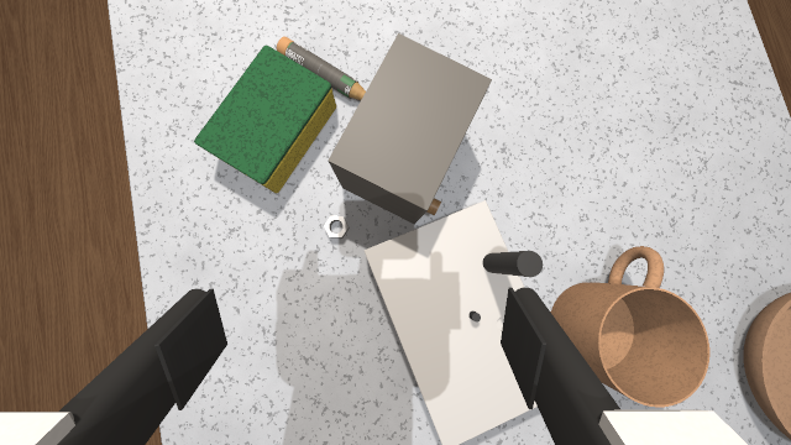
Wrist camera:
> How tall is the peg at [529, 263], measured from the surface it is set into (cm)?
6.6
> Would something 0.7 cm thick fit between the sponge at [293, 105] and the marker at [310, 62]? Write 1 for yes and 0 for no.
1
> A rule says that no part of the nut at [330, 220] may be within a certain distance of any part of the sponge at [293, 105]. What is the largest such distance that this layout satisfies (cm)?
5.4
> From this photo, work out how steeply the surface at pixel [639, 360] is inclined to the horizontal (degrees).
89
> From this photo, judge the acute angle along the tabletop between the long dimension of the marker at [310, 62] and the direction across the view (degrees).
32
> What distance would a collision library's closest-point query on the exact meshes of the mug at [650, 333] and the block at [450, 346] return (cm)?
1.5
